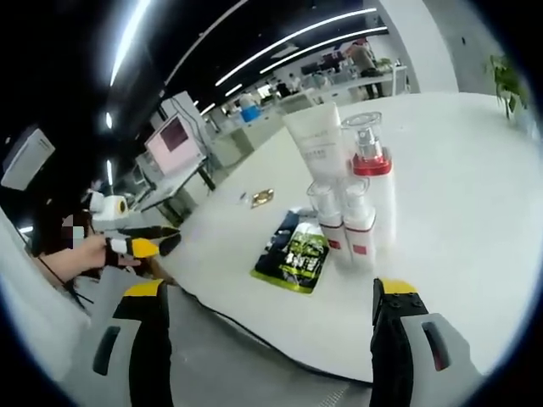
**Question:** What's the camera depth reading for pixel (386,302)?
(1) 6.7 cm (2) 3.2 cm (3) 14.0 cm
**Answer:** (1) 6.7 cm

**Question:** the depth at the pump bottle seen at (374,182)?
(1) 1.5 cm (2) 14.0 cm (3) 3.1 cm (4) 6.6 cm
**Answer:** (2) 14.0 cm

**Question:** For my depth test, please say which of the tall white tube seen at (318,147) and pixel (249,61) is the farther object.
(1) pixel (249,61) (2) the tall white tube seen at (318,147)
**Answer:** (1) pixel (249,61)

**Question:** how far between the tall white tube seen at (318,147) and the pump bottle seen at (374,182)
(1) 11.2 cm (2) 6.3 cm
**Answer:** (2) 6.3 cm

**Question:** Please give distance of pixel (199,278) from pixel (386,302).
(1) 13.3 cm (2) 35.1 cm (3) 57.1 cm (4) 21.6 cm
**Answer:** (2) 35.1 cm

